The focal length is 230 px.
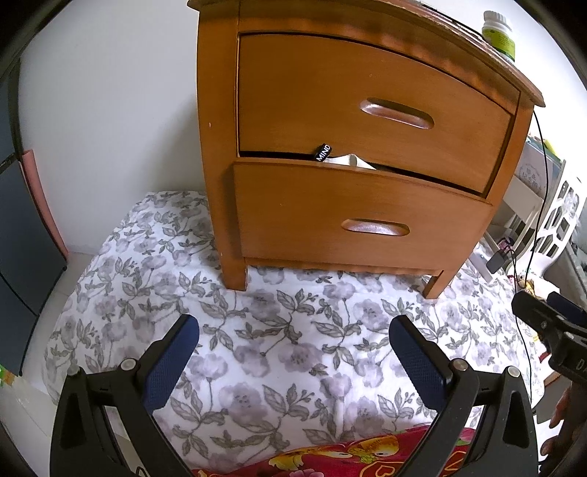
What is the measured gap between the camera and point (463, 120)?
193 millimetres

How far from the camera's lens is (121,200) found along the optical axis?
73.5 cm

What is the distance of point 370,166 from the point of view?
253 mm

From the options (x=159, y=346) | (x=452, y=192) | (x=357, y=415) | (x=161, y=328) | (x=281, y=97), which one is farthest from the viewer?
(x=161, y=328)

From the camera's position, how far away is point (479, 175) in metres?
0.24

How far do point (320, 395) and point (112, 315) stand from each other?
43.7 centimetres

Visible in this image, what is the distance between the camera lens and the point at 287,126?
0.759 ft

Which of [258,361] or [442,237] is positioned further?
[258,361]

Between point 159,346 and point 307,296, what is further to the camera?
point 307,296

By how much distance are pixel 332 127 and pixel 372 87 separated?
0.07 meters

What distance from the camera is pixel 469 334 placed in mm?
372

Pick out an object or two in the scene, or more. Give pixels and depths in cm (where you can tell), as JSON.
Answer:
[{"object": "black tag", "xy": [323, 152], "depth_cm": 23.9}, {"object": "green bottle", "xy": [498, 31]}, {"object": "floral quilt", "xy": [294, 348], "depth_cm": 35.8}]

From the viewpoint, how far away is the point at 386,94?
0.19 m

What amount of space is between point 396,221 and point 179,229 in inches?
20.46

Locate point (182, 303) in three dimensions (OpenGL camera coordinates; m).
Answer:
(-0.215, -0.101, -0.397)

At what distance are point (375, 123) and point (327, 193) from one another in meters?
0.11

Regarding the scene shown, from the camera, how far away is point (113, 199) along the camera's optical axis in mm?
726

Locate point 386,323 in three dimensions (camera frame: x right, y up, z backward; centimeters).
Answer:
(18.4, -14.0, -39.9)
